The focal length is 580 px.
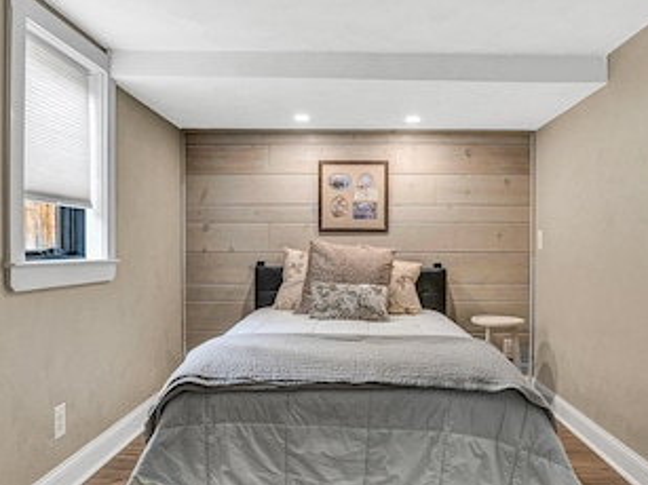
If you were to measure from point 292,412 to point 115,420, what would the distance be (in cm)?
161

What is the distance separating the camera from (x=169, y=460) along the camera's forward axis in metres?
2.15

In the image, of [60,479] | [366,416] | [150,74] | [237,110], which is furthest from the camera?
[237,110]

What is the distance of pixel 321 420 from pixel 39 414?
1.28 m

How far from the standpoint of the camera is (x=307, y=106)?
3.80 m

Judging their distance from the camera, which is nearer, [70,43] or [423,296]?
[70,43]

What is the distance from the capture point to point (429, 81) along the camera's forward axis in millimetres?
3189

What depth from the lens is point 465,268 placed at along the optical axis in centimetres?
448

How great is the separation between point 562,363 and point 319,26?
2.71m

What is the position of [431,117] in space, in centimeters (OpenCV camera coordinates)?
(76, -87, 400)

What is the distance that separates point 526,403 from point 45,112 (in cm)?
246

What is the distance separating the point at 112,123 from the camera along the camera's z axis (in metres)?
3.28

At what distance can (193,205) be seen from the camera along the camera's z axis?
181 inches

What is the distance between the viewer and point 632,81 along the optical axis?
112 inches

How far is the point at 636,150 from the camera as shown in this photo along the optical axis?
109 inches

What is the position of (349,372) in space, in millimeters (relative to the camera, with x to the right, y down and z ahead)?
(105, 497, 2201)

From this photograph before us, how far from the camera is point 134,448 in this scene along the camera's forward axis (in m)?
3.41

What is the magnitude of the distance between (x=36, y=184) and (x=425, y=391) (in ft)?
6.40

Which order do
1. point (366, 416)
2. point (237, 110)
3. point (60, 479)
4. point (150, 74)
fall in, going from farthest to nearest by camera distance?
point (237, 110)
point (150, 74)
point (60, 479)
point (366, 416)

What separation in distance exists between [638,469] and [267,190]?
3112 mm

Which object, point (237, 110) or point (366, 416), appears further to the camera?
point (237, 110)

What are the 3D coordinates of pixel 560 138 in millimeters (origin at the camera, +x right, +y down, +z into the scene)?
(1632, -714, 3880)

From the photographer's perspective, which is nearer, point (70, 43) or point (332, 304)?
point (70, 43)
